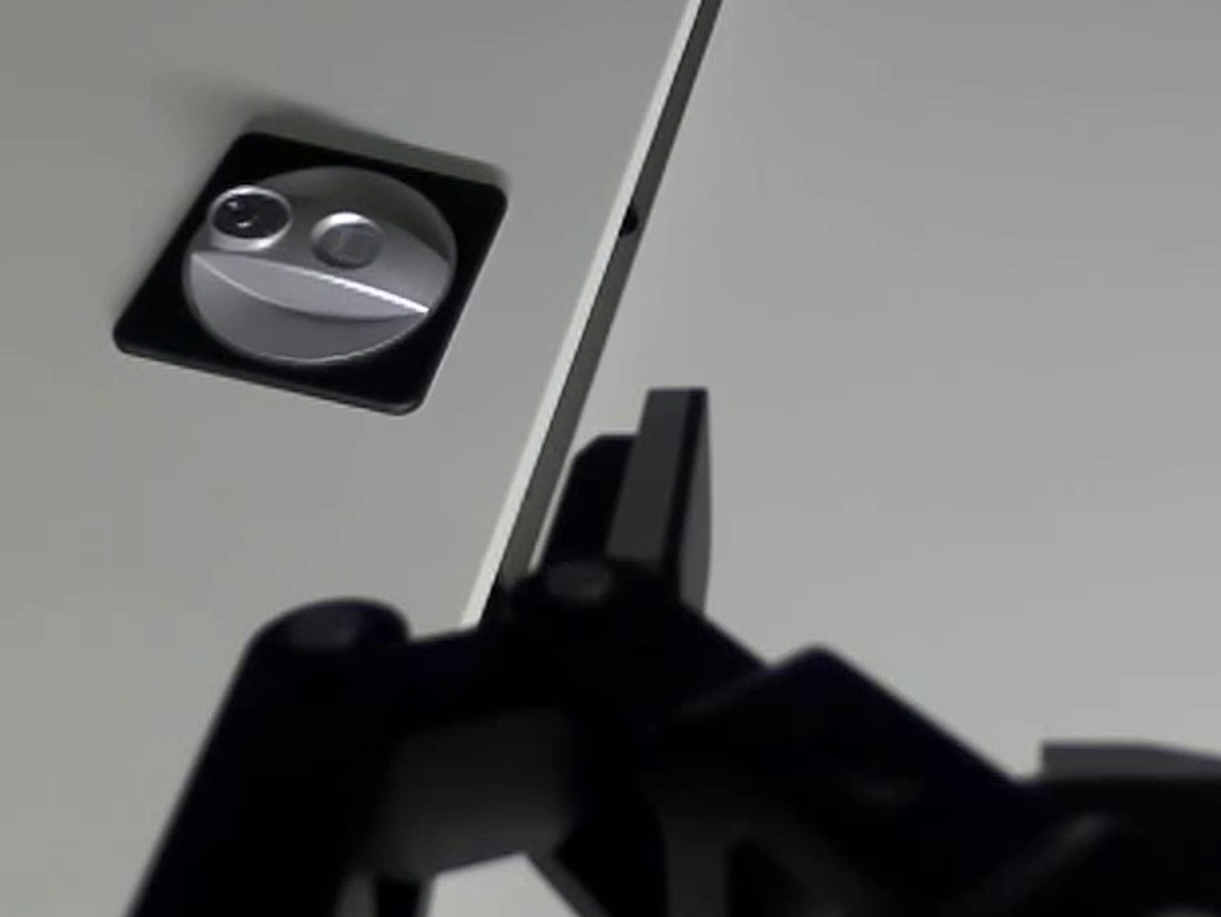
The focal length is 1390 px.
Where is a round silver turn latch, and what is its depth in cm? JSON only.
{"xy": [327, 246], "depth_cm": 40.5}
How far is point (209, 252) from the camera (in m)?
0.40
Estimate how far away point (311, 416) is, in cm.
38.5
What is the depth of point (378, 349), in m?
0.40
